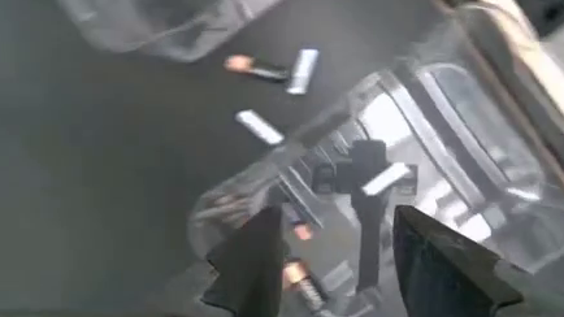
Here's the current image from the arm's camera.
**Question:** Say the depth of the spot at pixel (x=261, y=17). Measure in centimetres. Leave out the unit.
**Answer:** 38.3

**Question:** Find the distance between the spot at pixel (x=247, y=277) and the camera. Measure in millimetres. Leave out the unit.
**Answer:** 69

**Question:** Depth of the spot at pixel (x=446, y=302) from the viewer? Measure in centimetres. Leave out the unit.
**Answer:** 7.3

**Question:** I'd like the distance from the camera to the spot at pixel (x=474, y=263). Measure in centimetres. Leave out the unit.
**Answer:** 7.2

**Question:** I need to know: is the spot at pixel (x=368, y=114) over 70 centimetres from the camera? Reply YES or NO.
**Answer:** NO

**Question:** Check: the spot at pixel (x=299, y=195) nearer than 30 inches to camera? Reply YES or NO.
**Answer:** YES

